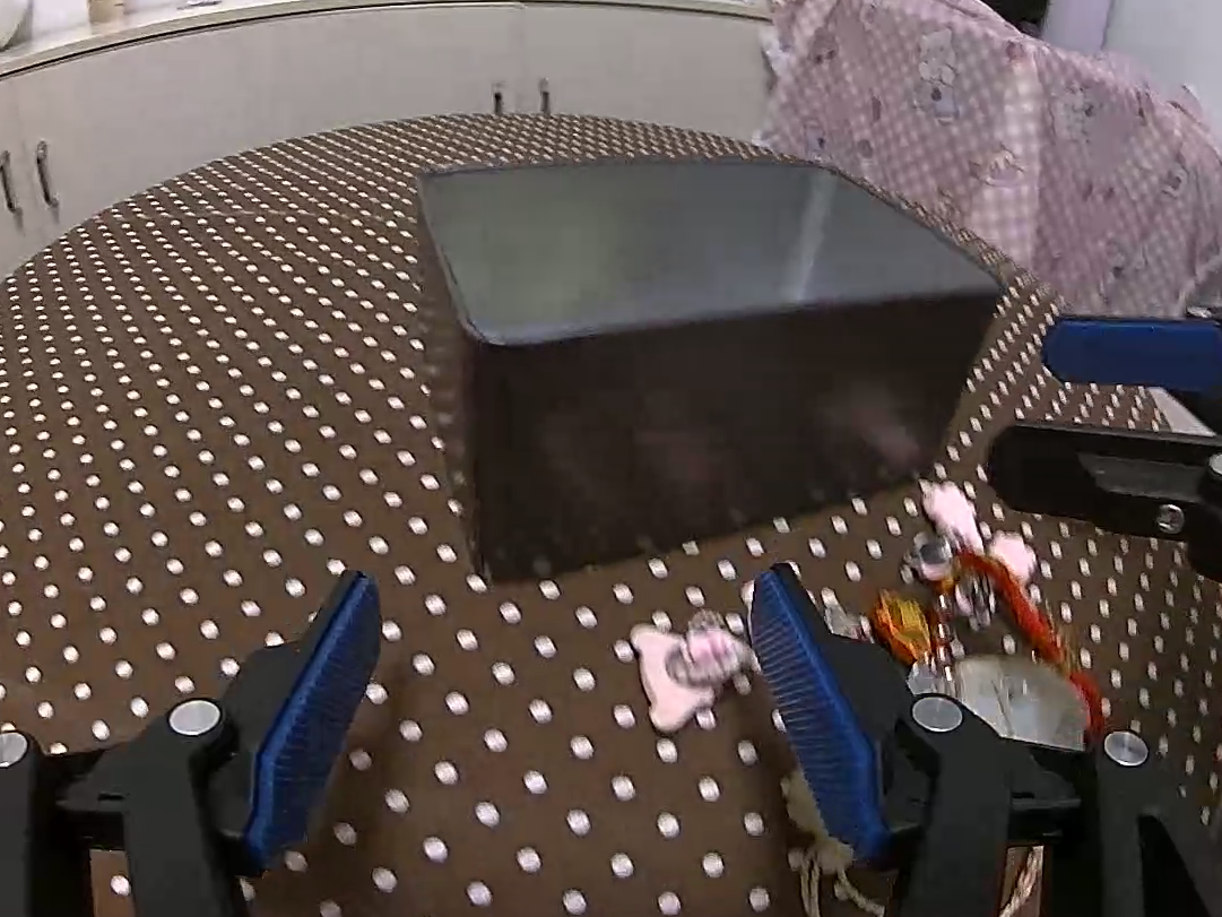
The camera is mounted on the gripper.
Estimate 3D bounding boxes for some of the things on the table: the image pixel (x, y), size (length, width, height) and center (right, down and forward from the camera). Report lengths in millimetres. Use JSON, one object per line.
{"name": "pink hair tie", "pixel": [682, 675], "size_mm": [26, 21, 18], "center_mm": [18, 44, 137]}

